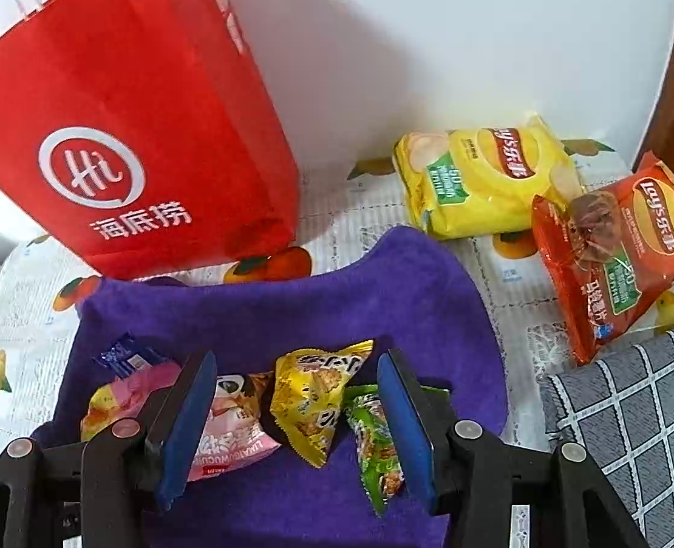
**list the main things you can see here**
red paper bag, chip bags, small snack packets, purple cloth, patterned tablecloth, grey checked fabric, gripper

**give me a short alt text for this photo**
a black and blue gripper hovers over snack packets on a purple cloth, with a red bag and chips nearby.

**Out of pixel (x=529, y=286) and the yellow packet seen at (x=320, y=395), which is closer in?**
the yellow packet seen at (x=320, y=395)

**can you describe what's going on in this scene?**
a robot gripper is reaching over a purple cloth with several small wrapped snacks on it. behind the cloth there's a big red paper bag with white writing, and two bags of chips sit off to the right. it's all on a table with a fruit-patterned cover, next to a white wall.

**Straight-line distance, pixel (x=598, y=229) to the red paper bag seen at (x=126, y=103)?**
326 mm

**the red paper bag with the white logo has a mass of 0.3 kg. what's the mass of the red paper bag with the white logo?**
the red paper bag has a mass of 0.3 kg.

